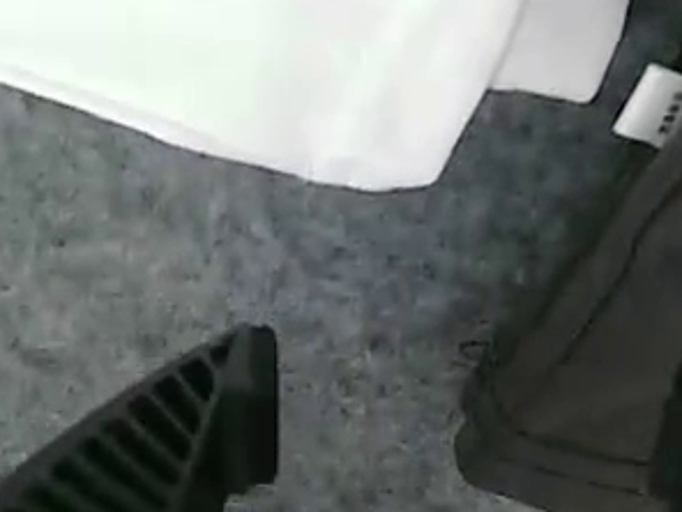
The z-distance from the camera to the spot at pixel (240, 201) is 7.9 in.
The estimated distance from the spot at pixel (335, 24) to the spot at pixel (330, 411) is 3.5 in.
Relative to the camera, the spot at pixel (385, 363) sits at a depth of 8.7 in.
